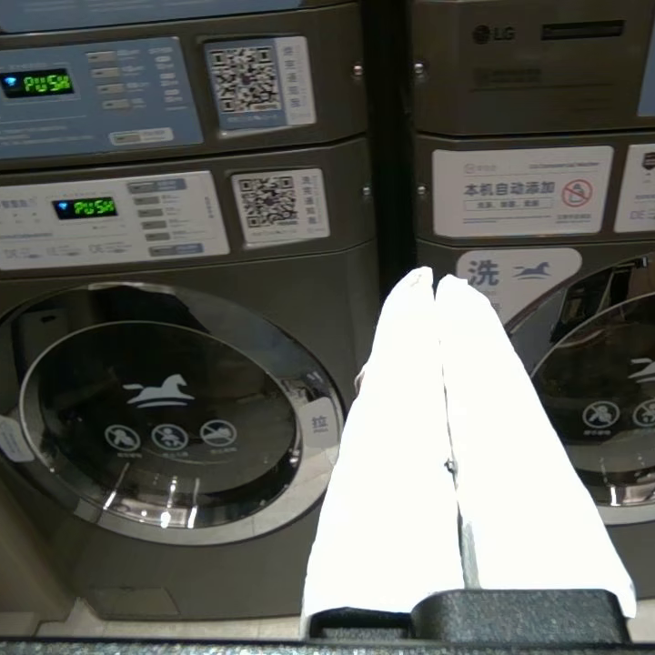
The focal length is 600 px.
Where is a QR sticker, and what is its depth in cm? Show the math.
Location: (244, 66)
Endpoints: (213, 82), (278, 77)
Span in the image = sqrt((278 - 213)^2 + (82 - 77)^2) = 65 px
Actual span: about 6.6 cm
Distance = focal length * actual span / span in the image = 600 * 6.6 / 65 = 60.9 cm
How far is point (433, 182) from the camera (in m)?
0.682
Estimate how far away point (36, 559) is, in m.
1.163
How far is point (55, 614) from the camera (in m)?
1.263
